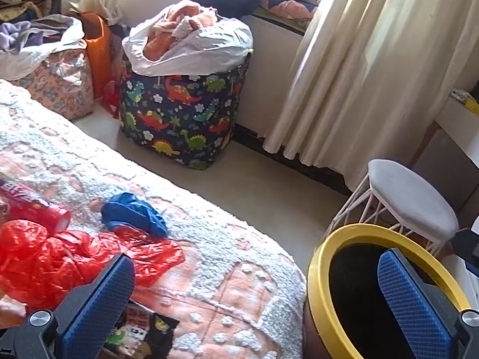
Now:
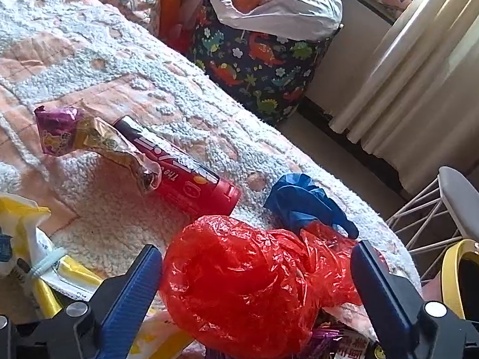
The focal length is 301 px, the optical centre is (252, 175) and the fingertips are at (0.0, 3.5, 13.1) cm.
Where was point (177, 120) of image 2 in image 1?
[39, 170]
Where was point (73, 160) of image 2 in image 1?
out of view
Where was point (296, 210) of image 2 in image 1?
[113, 219]
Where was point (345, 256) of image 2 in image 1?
[141, 248]
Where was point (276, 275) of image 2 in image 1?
[36, 250]
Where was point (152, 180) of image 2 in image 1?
[4, 209]
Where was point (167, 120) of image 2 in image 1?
[32, 171]
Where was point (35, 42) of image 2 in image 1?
out of view
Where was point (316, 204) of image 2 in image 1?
[128, 213]
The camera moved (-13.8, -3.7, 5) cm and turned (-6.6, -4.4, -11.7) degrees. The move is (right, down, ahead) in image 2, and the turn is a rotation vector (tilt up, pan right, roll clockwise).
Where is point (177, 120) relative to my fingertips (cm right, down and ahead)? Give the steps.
In image 1: (39, 170)
Lens distortion: too large to triangulate
Depth by eye ≈ 22.1 cm
Right of the camera ≈ -5.7 cm
Down from the camera ≈ -4.2 cm
Offset = (right, down, depth) − fingertips = (-5.7, -4.2, 22.1) − (0.0, 3.5, 13.1) = (-5.7, -7.7, 9.0) cm
Between the fingers? no
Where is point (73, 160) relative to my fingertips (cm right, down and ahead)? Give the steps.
In image 1: out of view, so can't triangulate
Depth by eye ≈ 15.9 cm
Right of the camera ≈ -10.9 cm
Down from the camera ≈ -0.9 cm
Offset = (right, down, depth) − fingertips = (-10.9, -0.9, 15.9) − (0.0, 3.5, 13.1) = (-10.9, -4.4, 2.8) cm
Between the fingers? no
